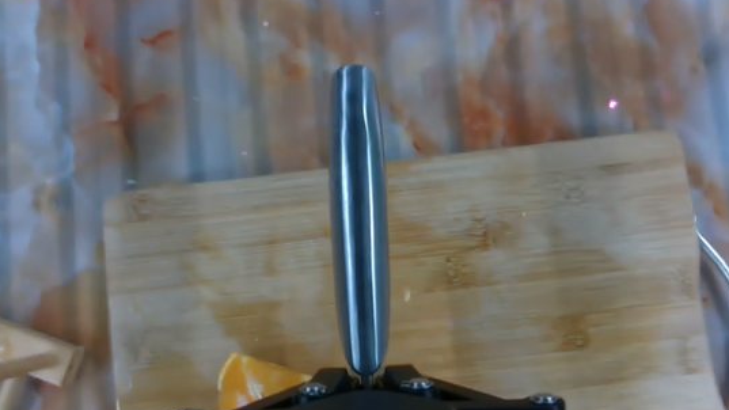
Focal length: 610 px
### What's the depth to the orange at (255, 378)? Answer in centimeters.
Its depth is about 33.1 centimeters.

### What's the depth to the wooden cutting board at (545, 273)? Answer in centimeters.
Its depth is about 34.1 centimeters.

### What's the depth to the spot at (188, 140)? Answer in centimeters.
Its depth is about 37.5 centimeters.

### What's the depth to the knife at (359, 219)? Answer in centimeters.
Its depth is about 15.9 centimeters.

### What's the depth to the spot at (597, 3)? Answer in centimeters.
Its depth is about 37.7 centimeters.

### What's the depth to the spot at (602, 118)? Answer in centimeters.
Its depth is about 36.8 centimeters.

